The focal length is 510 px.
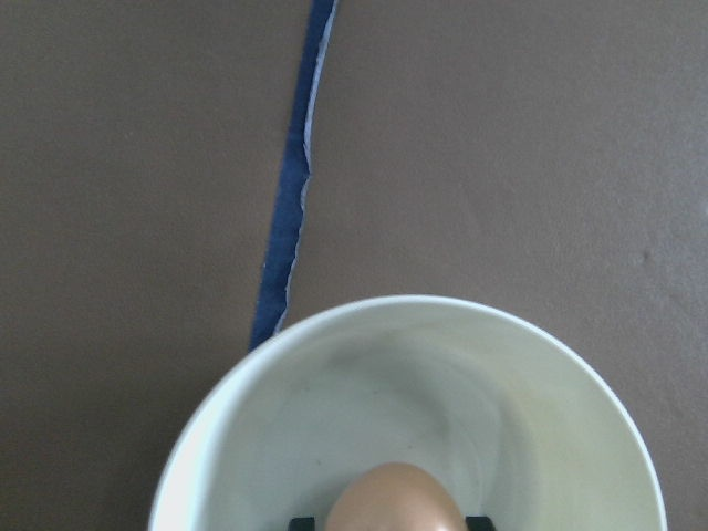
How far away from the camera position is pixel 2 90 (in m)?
0.163

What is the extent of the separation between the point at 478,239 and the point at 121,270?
4.53 inches

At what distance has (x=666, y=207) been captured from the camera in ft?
0.571

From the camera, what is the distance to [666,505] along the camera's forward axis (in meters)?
0.168

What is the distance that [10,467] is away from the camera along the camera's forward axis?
0.157m

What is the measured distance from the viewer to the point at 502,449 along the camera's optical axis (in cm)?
15.7

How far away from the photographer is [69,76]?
16.5 cm

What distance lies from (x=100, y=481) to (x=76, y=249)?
0.072m

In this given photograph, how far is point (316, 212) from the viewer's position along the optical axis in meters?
0.167

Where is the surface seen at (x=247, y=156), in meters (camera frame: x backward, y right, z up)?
(-0.166, -0.035, 0.036)

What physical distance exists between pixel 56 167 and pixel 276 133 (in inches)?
2.76

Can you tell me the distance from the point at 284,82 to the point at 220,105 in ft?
0.073

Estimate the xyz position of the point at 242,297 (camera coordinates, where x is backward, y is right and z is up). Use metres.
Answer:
(-0.164, -0.036, -0.009)

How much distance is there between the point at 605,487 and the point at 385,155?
0.377 ft

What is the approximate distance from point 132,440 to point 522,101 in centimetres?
16.7

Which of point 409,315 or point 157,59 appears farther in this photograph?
point 157,59

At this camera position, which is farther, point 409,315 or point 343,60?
point 343,60

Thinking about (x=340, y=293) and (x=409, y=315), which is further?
(x=340, y=293)

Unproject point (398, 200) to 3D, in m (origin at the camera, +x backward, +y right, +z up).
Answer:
(-0.169, 0.014, 0.022)

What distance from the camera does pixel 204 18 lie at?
16.8 cm

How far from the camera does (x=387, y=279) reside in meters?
0.167
